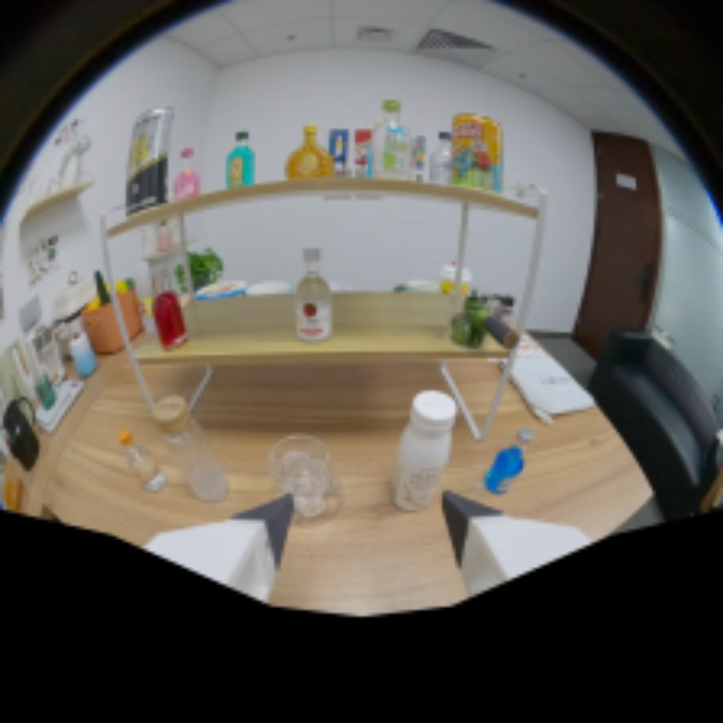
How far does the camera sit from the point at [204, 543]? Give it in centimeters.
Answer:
6.7cm
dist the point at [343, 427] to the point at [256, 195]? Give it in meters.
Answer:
0.332m
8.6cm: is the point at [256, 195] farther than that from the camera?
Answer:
yes
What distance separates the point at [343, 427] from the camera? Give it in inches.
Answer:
16.4in
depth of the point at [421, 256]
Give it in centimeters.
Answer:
202.0cm
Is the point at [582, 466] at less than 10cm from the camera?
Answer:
no
